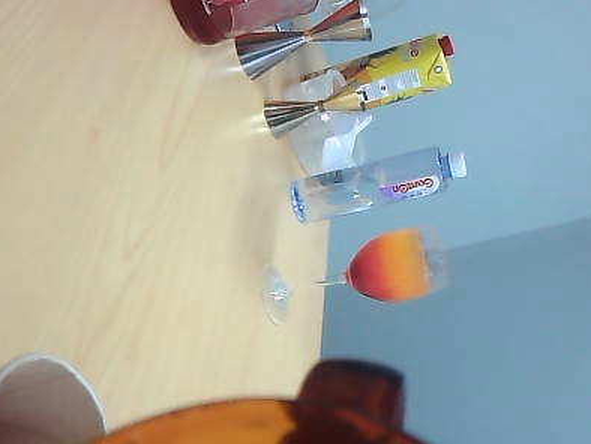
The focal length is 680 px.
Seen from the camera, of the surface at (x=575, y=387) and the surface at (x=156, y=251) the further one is the surface at (x=575, y=387).
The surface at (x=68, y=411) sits 0.30 m from the camera.
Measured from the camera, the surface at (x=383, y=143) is 2.21 m away.
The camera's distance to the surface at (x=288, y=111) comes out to 0.92 m.
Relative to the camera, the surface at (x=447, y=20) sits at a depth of 1.92 m.
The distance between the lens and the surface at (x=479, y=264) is 2.37 m.
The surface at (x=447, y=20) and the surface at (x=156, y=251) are 1.56 m apart.
